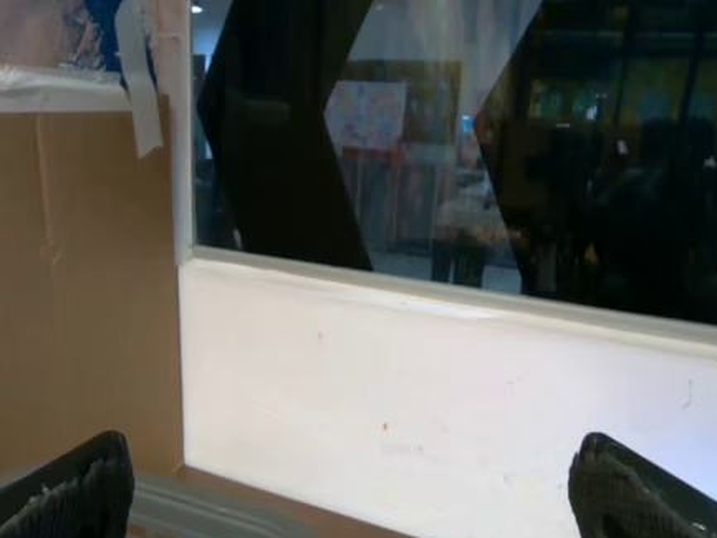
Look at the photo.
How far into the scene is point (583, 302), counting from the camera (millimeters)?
669 mm, roughly.

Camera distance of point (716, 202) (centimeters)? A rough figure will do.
I'd say 60 cm.

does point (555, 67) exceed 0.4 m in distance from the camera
yes

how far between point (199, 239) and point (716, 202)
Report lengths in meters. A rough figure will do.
Just about 0.68 m.

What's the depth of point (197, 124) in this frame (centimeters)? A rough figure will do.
Its depth is about 77 cm.

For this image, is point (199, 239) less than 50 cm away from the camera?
no

